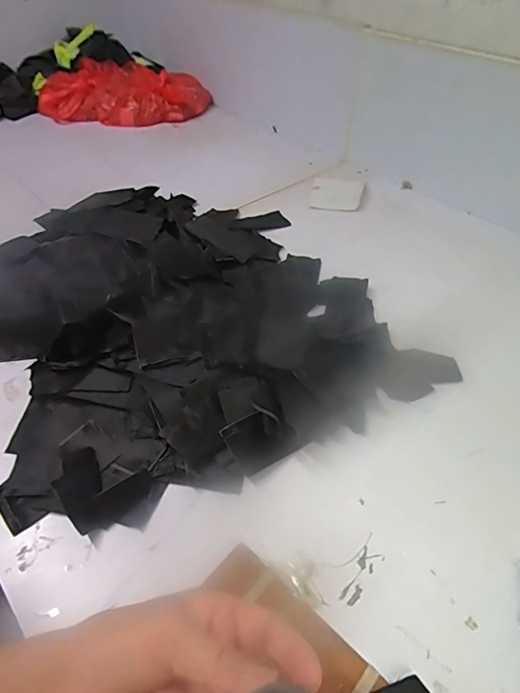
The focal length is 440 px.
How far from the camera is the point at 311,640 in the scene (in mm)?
340

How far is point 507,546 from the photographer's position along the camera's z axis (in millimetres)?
400

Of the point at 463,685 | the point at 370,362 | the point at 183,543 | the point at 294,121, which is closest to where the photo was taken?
the point at 463,685

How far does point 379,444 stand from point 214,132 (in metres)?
0.938

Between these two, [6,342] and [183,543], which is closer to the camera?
[183,543]

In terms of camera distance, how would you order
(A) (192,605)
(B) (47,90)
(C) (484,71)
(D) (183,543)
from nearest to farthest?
(A) (192,605) → (D) (183,543) → (C) (484,71) → (B) (47,90)

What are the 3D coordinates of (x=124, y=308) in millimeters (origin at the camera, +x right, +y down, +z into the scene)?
(-171, -47, 556)

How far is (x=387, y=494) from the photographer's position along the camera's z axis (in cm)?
43.6

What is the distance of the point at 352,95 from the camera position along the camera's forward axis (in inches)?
38.25

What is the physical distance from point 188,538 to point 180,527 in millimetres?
12

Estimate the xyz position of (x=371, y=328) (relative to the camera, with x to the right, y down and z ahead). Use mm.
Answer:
(144, -23, 569)

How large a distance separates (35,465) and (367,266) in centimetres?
53.5

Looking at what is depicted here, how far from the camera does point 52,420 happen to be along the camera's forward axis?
0.485m

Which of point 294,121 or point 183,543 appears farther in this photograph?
point 294,121

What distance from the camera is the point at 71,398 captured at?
1.603 feet

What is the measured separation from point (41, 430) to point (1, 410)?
0.068 meters

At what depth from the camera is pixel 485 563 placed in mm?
390

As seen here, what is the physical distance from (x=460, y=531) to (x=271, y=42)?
112.7 cm

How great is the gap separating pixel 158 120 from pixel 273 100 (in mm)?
313

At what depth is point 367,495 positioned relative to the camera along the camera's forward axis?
1.427 feet

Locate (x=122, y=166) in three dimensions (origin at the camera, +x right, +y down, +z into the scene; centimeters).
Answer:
(-38.0, -49.6, 122.0)

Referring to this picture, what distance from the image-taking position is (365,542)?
1.332 feet

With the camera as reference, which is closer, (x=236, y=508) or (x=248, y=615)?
(x=248, y=615)
